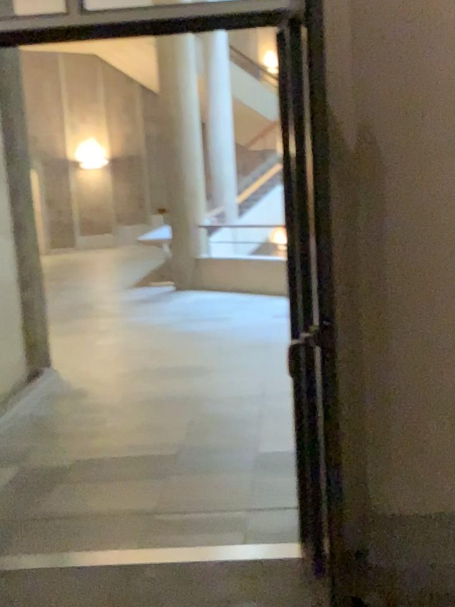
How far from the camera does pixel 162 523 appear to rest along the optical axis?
4.61 meters

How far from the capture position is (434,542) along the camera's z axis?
11.8ft

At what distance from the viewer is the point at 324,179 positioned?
129 inches

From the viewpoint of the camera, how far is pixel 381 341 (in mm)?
3535

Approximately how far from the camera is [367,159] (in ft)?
11.6

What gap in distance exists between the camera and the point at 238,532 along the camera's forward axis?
4450 mm

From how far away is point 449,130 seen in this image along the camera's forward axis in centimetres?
327

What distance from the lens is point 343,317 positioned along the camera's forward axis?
358cm
